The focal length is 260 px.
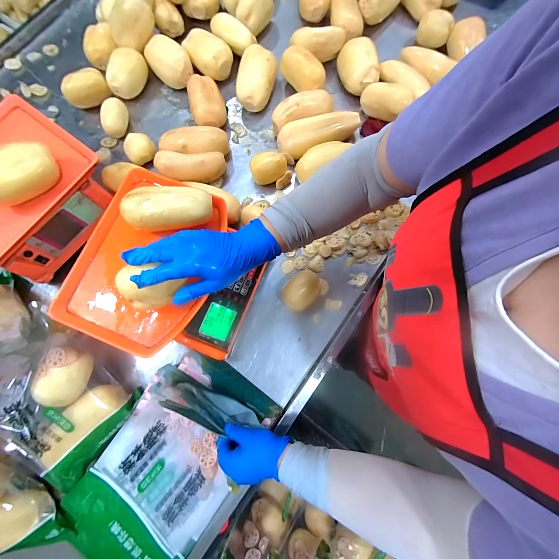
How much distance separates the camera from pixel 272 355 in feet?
1.724

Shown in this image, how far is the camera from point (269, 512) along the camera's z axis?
1.787ft

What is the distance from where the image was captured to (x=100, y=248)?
443 millimetres

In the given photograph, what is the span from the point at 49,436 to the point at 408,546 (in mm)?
522

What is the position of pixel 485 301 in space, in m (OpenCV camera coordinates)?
(0.158, 0.017, 0.198)

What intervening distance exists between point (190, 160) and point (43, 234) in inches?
12.38

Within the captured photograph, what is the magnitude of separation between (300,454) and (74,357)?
394 mm

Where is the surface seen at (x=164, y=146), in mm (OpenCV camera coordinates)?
(-248, -287, 556)

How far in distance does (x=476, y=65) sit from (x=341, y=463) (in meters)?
0.446

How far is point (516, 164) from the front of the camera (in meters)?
0.178

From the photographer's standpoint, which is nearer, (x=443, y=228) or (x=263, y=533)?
(x=443, y=228)

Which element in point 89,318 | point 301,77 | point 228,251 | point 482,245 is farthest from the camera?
point 301,77

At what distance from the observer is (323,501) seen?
1.085ft

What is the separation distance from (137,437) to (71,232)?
0.421 meters

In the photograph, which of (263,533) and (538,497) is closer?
(538,497)

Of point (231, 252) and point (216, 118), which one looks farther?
point (216, 118)

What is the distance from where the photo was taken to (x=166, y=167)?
20.83 inches

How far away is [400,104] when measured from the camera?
542 mm

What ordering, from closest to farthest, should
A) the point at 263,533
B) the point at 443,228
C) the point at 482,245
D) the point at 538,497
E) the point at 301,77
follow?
the point at 538,497 → the point at 482,245 → the point at 443,228 → the point at 263,533 → the point at 301,77

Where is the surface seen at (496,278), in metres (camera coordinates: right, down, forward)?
(0.160, -0.001, 0.190)

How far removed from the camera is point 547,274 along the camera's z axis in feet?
0.548

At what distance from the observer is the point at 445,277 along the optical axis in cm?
21.2

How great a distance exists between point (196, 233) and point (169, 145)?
32.1cm
